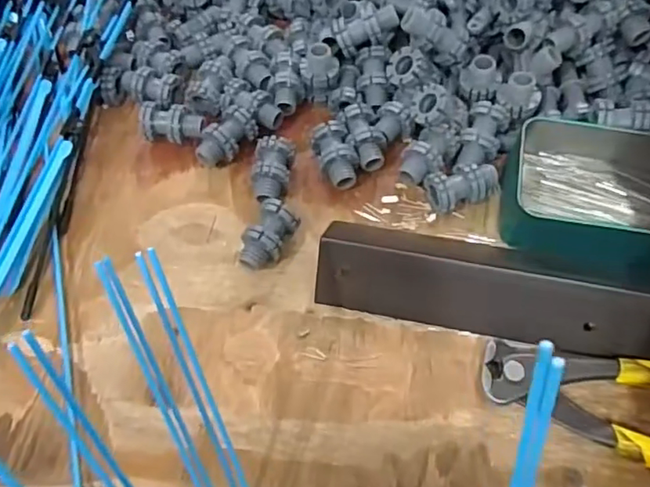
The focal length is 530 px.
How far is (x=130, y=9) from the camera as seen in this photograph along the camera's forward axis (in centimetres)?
34.8

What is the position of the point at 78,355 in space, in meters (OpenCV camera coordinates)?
(-0.129, 0.058, 0.273)

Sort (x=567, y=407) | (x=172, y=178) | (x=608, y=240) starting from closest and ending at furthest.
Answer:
1. (x=567, y=407)
2. (x=608, y=240)
3. (x=172, y=178)

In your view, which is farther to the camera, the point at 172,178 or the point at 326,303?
the point at 172,178

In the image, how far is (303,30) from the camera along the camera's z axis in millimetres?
348

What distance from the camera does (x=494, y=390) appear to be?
252 millimetres

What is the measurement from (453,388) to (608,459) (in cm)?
7.3

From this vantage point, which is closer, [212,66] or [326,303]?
[326,303]

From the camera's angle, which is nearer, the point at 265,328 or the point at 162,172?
the point at 265,328

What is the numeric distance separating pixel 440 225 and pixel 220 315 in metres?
0.13

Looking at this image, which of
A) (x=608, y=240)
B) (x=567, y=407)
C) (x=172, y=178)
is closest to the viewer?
(x=567, y=407)

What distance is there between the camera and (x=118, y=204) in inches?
12.31

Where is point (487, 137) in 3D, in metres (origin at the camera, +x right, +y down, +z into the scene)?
(0.092, -0.060, 0.307)

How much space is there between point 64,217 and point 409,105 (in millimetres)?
212

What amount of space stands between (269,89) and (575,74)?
191 millimetres

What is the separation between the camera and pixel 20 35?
0.35 m

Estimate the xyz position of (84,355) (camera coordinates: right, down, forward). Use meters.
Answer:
(-0.126, 0.059, 0.274)

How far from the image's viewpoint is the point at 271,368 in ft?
0.89

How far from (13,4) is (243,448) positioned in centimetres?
35.3

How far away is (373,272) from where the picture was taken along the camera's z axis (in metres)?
0.27

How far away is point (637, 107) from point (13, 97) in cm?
37.4

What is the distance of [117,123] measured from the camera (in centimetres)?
34.5

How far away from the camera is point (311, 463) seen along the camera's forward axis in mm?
248
